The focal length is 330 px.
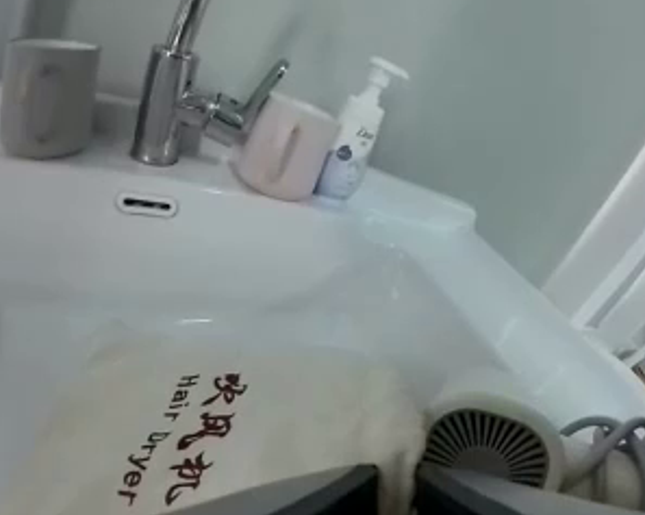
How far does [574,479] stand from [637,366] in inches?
81.14

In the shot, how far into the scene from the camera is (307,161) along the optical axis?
33.8cm

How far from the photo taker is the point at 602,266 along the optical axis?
98.0 cm

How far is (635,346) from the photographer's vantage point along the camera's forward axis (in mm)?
1656

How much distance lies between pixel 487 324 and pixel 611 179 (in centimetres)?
109.5

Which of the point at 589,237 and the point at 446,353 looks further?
the point at 589,237

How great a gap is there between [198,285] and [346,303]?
18.3 cm

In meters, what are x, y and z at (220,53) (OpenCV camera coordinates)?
(-0.155, -0.297, 0.453)

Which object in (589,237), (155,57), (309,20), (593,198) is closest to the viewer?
(155,57)

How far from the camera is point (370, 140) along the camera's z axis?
1.239 ft

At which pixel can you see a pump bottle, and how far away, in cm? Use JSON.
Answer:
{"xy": [363, 129], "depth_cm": 36.7}

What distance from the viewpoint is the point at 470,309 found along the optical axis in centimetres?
34.0

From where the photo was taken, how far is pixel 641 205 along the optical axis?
874 mm

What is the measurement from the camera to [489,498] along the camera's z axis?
6.6 centimetres

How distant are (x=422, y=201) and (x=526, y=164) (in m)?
0.444

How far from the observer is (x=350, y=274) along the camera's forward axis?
0.417 meters

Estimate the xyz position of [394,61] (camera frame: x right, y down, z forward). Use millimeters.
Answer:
(110, -340, 524)

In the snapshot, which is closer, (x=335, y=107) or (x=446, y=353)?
(x=446, y=353)
